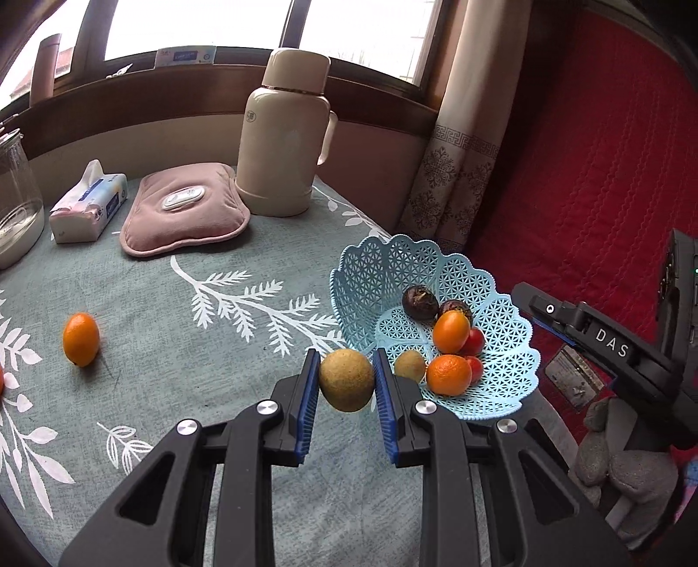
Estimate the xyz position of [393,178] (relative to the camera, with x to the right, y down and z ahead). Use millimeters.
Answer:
(163, -376, 860)

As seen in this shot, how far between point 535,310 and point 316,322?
0.185 metres

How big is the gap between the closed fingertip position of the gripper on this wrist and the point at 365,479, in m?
0.099

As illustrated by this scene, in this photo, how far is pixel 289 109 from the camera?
0.281 metres

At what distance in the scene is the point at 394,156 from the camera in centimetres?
79.4

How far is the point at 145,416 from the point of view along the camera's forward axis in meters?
0.135

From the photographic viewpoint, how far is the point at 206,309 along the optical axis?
220 millimetres

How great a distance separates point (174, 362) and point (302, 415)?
6.21 inches

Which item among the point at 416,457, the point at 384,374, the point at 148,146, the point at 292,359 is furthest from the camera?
the point at 148,146

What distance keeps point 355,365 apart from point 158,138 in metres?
0.574

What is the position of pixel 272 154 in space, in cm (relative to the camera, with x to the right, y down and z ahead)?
(-9.8, -17.9, 31.7)

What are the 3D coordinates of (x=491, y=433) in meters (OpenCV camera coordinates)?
(0.043, 0.043, 0.062)

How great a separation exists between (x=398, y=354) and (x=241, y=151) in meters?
0.337

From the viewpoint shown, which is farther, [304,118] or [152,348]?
[304,118]

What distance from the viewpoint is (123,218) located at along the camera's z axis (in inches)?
11.06

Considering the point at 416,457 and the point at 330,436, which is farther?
the point at 330,436

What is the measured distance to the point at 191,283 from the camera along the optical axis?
23.4cm

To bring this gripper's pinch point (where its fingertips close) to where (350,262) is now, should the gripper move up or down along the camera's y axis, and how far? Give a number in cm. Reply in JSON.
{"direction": "up", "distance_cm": 5.9}

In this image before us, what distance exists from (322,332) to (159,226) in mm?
223

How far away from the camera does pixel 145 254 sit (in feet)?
0.767

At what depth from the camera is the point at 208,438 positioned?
65mm

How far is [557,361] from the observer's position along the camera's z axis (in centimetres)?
72.0

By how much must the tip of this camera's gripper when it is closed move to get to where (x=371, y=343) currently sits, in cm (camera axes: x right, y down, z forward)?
(2.3, 1.5, 10.8)

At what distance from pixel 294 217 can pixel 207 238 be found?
0.495 feet

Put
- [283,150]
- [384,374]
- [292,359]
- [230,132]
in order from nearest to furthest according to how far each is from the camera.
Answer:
[384,374] < [292,359] < [283,150] < [230,132]

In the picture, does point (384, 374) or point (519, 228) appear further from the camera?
point (519, 228)

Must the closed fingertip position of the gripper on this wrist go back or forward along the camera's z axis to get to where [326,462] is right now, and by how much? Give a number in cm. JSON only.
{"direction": "forward", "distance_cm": 2.4}
